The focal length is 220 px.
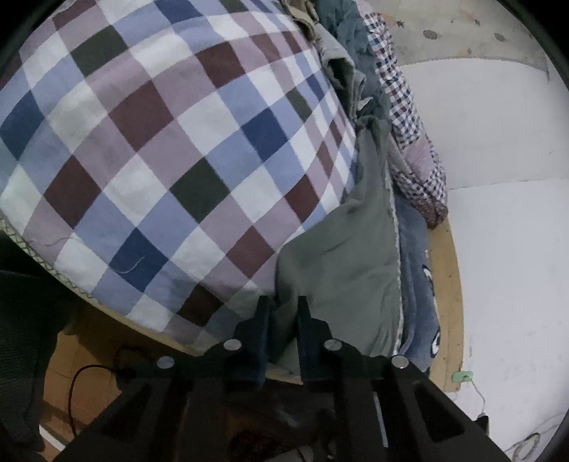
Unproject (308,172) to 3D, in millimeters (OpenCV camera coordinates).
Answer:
(19, -50, 143)

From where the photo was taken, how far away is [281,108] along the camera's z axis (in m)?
0.119

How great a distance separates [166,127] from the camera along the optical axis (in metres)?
0.079

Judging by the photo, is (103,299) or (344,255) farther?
(344,255)

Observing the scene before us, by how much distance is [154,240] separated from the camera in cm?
9.3

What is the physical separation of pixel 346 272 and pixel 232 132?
0.497ft

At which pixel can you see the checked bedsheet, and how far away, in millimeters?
(171,149), 84 millimeters

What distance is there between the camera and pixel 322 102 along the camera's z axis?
16.5cm

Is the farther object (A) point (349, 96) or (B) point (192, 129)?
(A) point (349, 96)

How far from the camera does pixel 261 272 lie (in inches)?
5.45

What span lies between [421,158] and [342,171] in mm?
1025

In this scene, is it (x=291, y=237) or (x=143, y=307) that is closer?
(x=143, y=307)

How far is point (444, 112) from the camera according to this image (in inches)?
36.81

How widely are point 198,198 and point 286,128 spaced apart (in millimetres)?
71

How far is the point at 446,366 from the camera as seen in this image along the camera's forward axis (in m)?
0.766

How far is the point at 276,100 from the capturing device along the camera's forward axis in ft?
0.377

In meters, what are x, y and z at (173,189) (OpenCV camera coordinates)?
(-0.050, -0.027, 0.092)

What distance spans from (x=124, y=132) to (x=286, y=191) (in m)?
0.098
